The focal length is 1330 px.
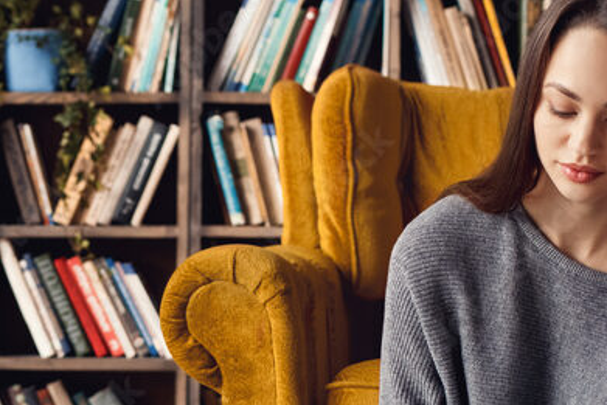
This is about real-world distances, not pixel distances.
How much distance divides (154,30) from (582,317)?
183 cm

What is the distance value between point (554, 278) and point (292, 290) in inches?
18.9

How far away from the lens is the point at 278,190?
10.8ft

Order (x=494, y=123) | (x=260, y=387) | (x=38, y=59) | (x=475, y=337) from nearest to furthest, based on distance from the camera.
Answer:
(x=475, y=337) < (x=260, y=387) < (x=494, y=123) < (x=38, y=59)

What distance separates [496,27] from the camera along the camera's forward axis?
3.33 m

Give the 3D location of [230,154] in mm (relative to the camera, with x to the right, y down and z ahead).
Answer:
(-180, -118, 3285)

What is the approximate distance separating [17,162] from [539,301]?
185 cm

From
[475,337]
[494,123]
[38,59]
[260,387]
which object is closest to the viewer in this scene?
[475,337]

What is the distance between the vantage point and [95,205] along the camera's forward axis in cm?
324

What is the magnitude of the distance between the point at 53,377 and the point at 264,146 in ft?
2.73

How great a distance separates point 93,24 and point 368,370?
1.50m

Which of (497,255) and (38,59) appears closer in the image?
(497,255)

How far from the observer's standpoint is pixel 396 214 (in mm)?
2481

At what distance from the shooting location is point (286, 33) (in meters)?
3.29

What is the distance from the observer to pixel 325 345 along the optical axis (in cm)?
220

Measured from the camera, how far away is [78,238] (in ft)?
10.5

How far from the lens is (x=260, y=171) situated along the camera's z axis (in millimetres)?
3302

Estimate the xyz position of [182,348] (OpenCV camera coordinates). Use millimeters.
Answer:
(-191, 231, 2093)

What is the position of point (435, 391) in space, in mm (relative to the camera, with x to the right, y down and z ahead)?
(164, 237, 1688)

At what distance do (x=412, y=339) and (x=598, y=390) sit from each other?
229mm

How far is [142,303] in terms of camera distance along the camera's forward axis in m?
3.22

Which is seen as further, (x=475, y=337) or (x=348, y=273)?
(x=348, y=273)

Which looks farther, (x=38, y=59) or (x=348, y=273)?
(x=38, y=59)
